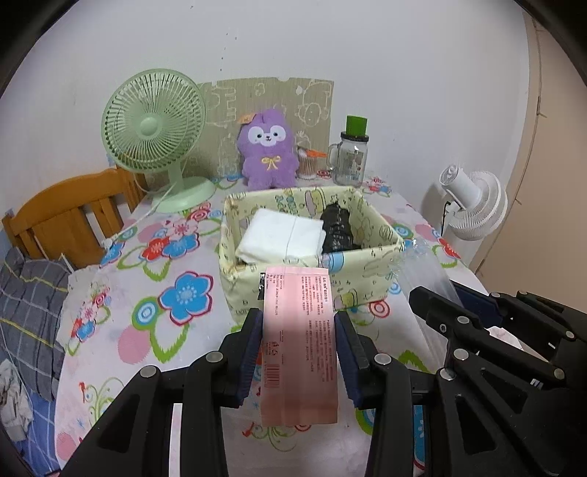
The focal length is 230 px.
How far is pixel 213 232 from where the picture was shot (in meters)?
0.395

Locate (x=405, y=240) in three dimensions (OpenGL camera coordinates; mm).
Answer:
(207, 31, -393)

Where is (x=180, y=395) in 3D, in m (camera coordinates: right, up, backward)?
(-0.043, -0.051, -0.064)

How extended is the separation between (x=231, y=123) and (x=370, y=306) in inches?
21.66

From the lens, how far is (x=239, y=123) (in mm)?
480

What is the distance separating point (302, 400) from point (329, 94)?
2.173 feet

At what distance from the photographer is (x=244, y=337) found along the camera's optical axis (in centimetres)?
9.2

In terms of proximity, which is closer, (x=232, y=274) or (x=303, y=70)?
(x=232, y=274)

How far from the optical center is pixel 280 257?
22.8cm

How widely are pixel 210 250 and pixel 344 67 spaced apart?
1.914 feet

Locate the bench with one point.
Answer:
(61, 211)

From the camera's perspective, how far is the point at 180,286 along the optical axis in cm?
29.6

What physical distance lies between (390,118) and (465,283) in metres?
0.540

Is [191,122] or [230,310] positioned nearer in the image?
[230,310]

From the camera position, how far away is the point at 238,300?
0.209 meters

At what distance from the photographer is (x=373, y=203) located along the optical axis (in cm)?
50.1

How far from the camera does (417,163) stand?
26.83 inches

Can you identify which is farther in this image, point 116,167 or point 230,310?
point 116,167
